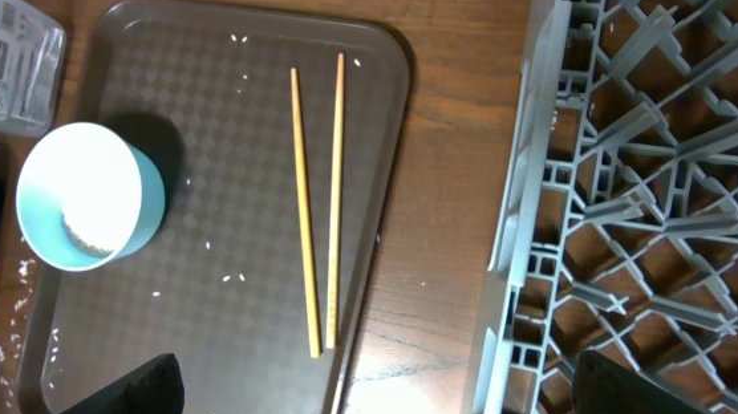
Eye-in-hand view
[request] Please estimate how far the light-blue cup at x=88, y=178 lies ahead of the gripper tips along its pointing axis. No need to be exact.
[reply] ~29 cm.
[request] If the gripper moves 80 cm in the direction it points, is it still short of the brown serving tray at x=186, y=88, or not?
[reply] No.
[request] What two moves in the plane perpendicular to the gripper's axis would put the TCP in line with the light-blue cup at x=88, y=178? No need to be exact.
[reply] Left by 26 cm and down by 4 cm.
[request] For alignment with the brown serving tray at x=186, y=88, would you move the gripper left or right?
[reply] Left.
